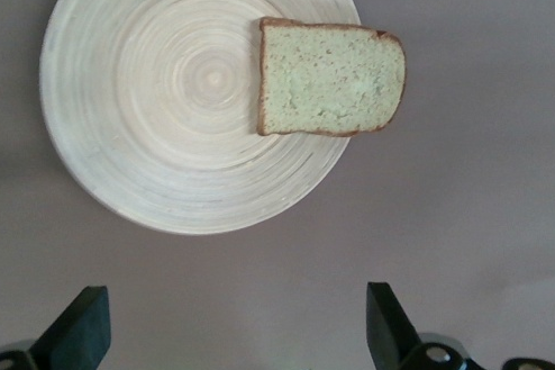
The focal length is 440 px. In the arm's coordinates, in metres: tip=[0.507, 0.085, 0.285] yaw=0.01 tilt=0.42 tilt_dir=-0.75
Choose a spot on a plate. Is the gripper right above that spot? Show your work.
Plate: at (149, 65)
Going straight down, the gripper lands at: (164, 91)
Gap right in the image ≈ -0.011 m
Gap up in the image ≈ 0.026 m
Image right, in the arm's axes = (cos(yaw), sin(yaw)) = (cos(0.01), sin(0.01)) = (1.000, 0.010)
Image up, in the arm's axes = (-sin(yaw), cos(yaw)) = (-0.010, 1.000)
Move = gap right × image right + gap up × image up = -0.011 × (1.000, 0.010) + 0.026 × (-0.010, 1.000) = (-0.011, 0.026) m
Target = tip + move = (0.507, 0.085) + (-0.011, 0.026) = (0.496, 0.111) m
Distance to move = √((-0.011)² + 0.026²) = 0.028 m
Lined up (within 0.02 m)? 0.028 ≥ 0.02, so no
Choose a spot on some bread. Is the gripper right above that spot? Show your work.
Bread: at (333, 78)
Going straight down, the gripper lands at: (164, 91)
Gap right in the image ≈ 0.158 m
Gap up in the image ≈ 0.006 m
Image right, in the arm's axes = (cos(yaw), sin(yaw)) = (cos(0.01), sin(0.01)) = (1.000, 0.010)
Image up, in the arm's axes = (-sin(yaw), cos(yaw)) = (-0.010, 1.000)
Move = gap right × image right + gap up × image up = 0.158 × (1.000, 0.010) + 0.006 × (-0.010, 1.000) = (0.158, 0.008) m
Target = tip + move = (0.507, 0.085) + (0.158, 0.008) = (0.665, 0.093) m
Distance to move = √(0.158² + 0.008²) = 0.158 m
Lined up (within 0.02 m)? 0.158 ≥ 0.02, so no
